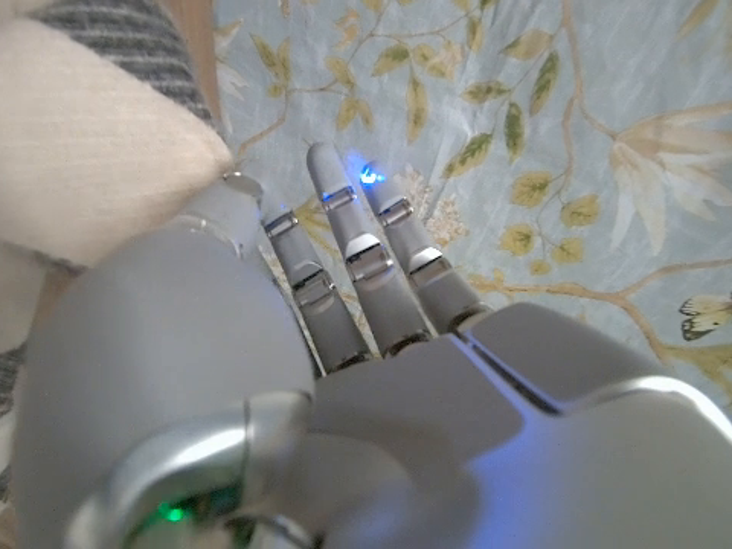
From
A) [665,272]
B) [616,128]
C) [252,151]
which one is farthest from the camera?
[252,151]

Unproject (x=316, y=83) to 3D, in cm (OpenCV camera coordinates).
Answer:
(-5.0, -17.1, 33.0)

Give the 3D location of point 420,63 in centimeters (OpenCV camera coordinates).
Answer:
(4.3, -16.4, 29.9)

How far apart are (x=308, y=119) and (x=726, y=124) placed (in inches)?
12.77

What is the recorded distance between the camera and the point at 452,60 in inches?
11.53

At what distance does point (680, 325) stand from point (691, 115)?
183 millimetres

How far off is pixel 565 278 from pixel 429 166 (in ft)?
0.558

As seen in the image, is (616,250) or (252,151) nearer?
(616,250)

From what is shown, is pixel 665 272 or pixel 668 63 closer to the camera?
pixel 668 63

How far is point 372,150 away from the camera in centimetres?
35.0

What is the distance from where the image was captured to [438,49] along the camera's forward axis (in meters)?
0.291

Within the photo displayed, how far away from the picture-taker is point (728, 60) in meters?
0.255

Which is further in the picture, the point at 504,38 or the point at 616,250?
the point at 616,250

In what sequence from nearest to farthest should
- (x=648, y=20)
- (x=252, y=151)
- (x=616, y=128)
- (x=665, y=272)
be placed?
(x=648, y=20) → (x=616, y=128) → (x=665, y=272) → (x=252, y=151)

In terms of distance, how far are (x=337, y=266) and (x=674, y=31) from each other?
13.16 inches

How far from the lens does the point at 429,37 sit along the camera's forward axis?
0.946 ft

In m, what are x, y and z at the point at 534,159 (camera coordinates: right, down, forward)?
(0.143, -0.091, 0.316)

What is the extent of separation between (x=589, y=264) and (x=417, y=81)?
8.90 inches

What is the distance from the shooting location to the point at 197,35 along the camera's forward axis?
30.9cm

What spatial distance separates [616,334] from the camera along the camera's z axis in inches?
15.05

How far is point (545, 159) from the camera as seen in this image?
31.4 centimetres

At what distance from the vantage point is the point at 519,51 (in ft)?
0.914

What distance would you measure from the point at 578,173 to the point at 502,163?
0.059 metres
